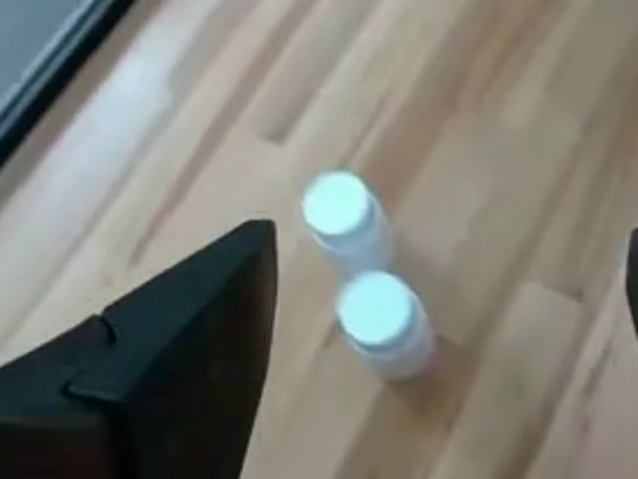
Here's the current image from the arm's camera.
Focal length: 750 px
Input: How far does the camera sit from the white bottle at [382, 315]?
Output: 36 cm
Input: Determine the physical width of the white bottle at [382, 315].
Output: 4 cm
